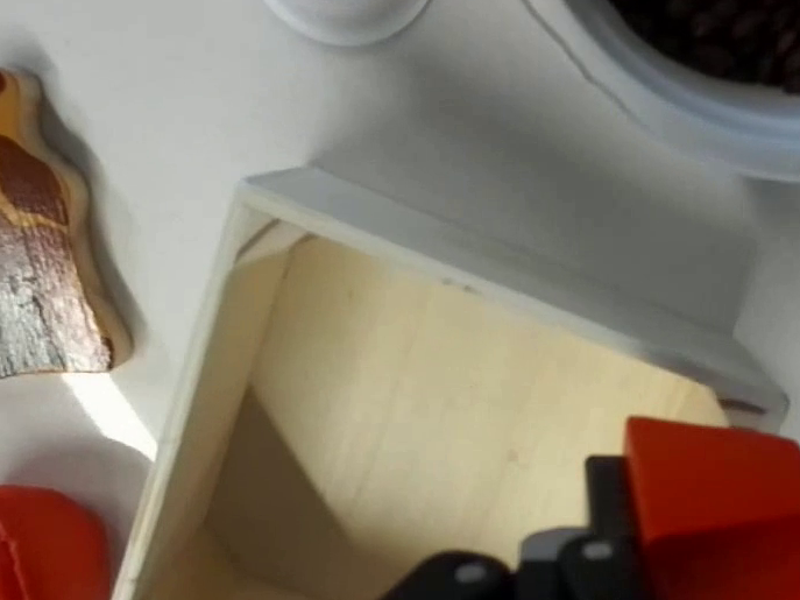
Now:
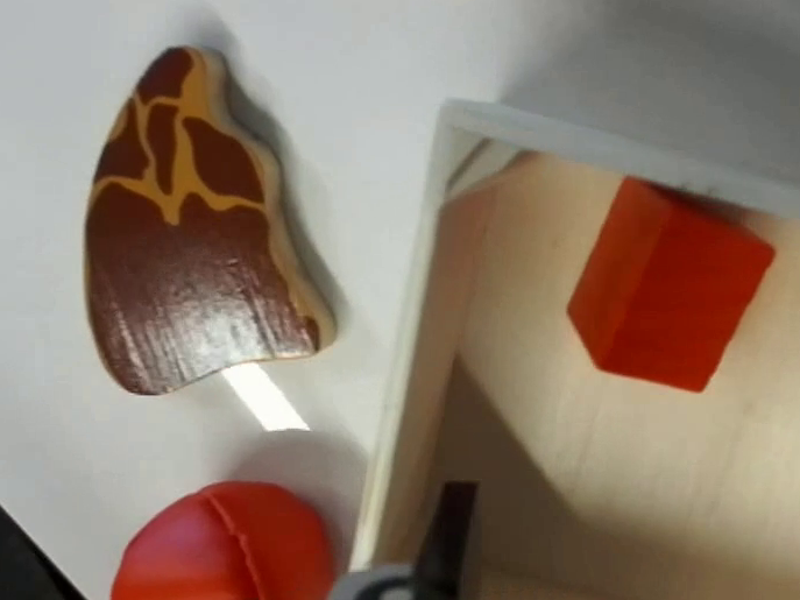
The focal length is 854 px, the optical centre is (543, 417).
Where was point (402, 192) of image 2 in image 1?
[208, 231]
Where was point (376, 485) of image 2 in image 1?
[149, 509]
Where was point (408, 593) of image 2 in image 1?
on the gripper
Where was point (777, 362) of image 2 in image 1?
[539, 420]
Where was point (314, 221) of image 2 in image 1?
[119, 246]
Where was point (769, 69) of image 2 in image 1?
[547, 172]
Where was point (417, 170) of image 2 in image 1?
[225, 213]
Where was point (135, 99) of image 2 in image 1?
out of view
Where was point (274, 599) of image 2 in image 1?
out of view
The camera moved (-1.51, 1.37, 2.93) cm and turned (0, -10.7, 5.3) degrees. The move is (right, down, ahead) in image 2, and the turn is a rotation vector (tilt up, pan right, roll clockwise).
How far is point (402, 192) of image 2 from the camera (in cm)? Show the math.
Same point in image 1: (208, 231)
Lens distortion: small
Without the rotation = (208, 231) rotated by (0, 10.7, -5.3) degrees = (367, 264)
Shift in y = 264 - 192 = 72 px
Pixels from centre = 264 - 417 = -153 px
Depth = (focal length * move down - pixels from centre * move ahead) / shift = (854 * 1.37 - (-153) * 2.93) / 72 = (1169.98 - (-448.29)) / 72 = 1618.27 / 72 = 22.5 cm
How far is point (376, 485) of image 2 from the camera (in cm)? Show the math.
Same point in image 1: (149, 509)
Lens distortion: small
Without the rotation = (149, 509) rotated by (0, 10.7, -5.3) degrees = (338, 530)
Shift in y = 530 - 485 = 45 px
Pixels from centre = 530 - 417 = 113 px
Depth = (focal length * move down - pixels from centre * move ahead) / shift = (854 * 1.37 - 113 * 2.93) / 45 = (1169.98 - 331.09) / 45 = 838.89 / 45 = 18.6 cm
